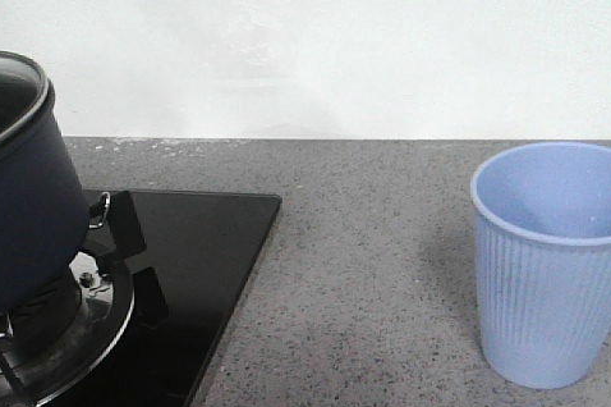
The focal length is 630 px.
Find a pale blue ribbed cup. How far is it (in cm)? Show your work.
Position in the image: (570, 214)
Opposite edges: (487, 360), (596, 145)
Span in pixels = √((596 - 487)² + (360 - 145)²) = 241 px
True span ≈ 11.8 cm
Depth = focal length × true span / span in pixels = 630 × 11.8 / 241 = 30.8 cm
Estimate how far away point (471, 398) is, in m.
0.33
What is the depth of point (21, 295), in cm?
32.4
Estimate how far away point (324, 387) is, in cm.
35.1
